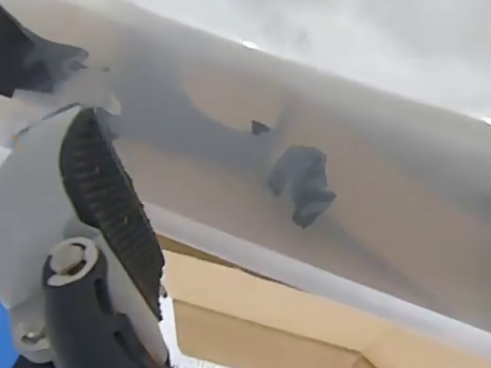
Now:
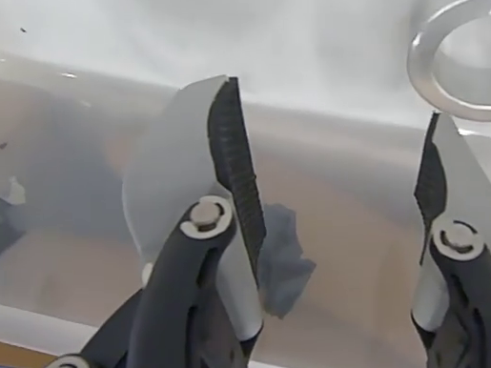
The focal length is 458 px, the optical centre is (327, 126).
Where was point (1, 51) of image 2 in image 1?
out of view
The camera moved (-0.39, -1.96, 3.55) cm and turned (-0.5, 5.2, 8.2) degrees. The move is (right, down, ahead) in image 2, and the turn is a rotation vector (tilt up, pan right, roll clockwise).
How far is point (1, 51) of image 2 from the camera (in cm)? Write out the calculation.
Match in image 1: out of view, so can't triangulate
Estimated depth ≈ 18.4 cm
